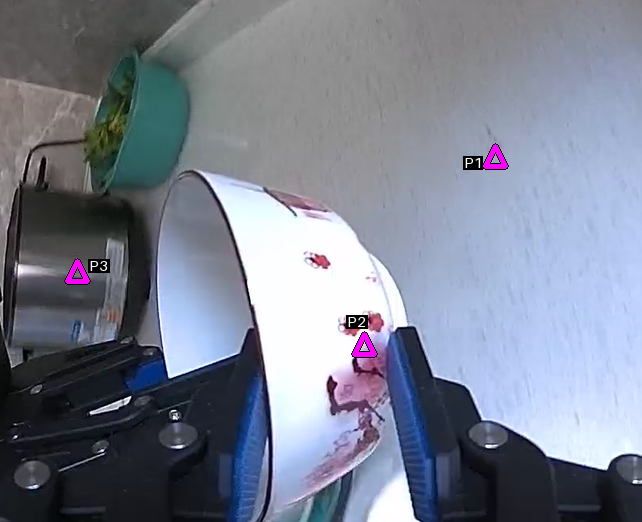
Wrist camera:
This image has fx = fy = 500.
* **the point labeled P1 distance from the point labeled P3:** 49.1 centimetres.
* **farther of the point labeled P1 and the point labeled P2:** The point labeled P1.
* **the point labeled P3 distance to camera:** 54.2 centimetres.
